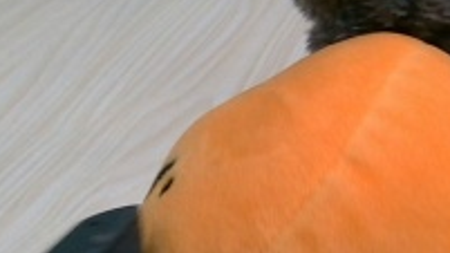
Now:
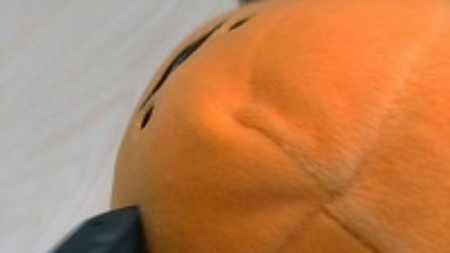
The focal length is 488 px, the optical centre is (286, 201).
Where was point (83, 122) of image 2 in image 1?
[168, 128]
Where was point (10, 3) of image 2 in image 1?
[100, 18]
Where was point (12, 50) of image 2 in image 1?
[104, 63]
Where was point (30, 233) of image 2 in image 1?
hidden
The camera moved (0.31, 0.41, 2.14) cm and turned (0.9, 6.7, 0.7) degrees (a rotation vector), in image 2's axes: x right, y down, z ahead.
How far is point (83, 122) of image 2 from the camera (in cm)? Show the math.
Match in image 1: (168, 128)
Lens distortion: small
With the camera's turn undone = (168, 128) rotated by (-0.9, -6.7, -0.7) degrees = (105, 135)
Parallax in x = 105 - 83 = 22 px
Pixels from centre = 105 - 286 = -181 px
Depth = (focal length · move right - pixels from centre · move ahead) / parallax = (488 · 0.31 - (-181) · 2.14) / 22 = (151.28 - (-387.34)) / 22 = 538.62 / 22 = 24.5 cm
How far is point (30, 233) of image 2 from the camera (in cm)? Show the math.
Match in image 1: hidden, so can't triangulate
Depth by eye ≈ 19.3 cm
